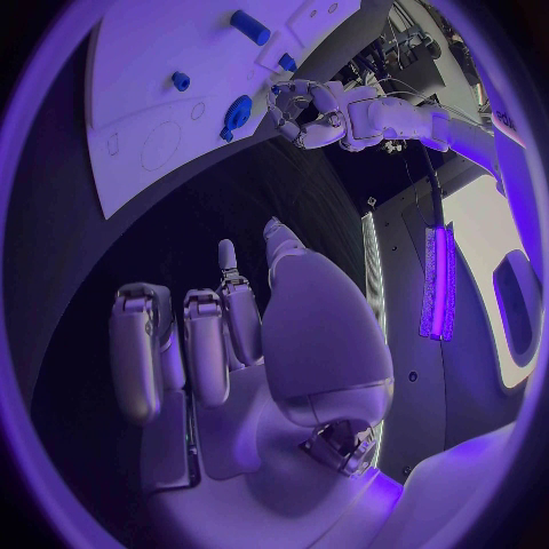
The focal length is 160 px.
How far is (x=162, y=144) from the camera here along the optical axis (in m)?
0.168

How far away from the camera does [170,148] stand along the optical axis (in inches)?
7.45

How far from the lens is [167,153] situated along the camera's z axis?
0.628 ft

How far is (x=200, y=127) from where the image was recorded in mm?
215

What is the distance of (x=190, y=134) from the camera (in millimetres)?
206

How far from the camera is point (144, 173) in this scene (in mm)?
172

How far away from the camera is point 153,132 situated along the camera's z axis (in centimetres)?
13.6

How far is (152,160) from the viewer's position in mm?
171
